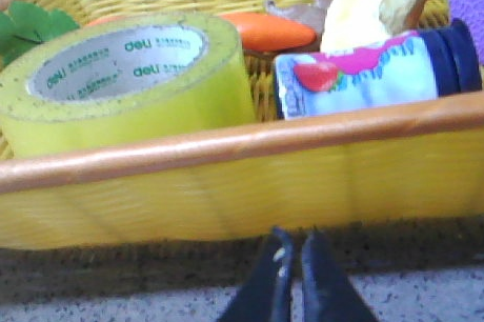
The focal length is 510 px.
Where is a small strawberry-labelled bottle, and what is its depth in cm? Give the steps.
Position in the image: (419, 65)
Endpoints: (276, 91), (476, 53)
Apparent span = √((476 - 276)² + (91 - 53)²) = 204 px
Real span ≈ 7.8 cm
Depth = focal length × real span / apparent span = 510 × 7.8 / 204 = 19.5 cm
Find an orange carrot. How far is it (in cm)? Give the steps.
Position in the image: (265, 32)
Endpoints: (266, 50), (268, 13)
Apparent span = √((268 - 266)² + (50 - 13)²) = 37 px
Real span ≈ 2.2 cm
Depth = focal length × real span / apparent span = 510 × 2.2 / 37 = 30.3 cm
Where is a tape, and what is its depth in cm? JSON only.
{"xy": [139, 78], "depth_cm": 28.5}
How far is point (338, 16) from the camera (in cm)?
29.2
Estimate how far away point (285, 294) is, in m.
0.087
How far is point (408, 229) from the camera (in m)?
0.195
